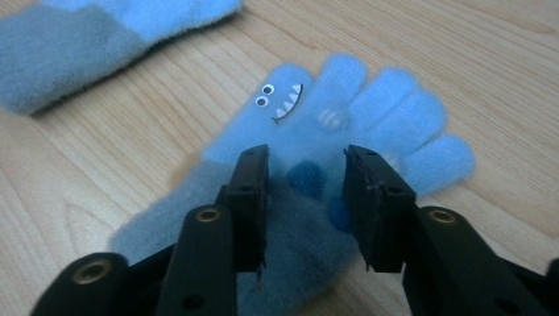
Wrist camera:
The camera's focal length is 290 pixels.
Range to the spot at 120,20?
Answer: It's roughly 5.3 in from the lens.
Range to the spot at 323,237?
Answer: It's roughly 4.0 in from the lens.
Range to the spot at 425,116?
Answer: It's roughly 5.0 in from the lens.
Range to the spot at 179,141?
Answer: It's roughly 4.8 in from the lens.
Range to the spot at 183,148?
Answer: It's roughly 4.8 in from the lens.
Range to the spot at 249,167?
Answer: It's roughly 3.4 in from the lens.
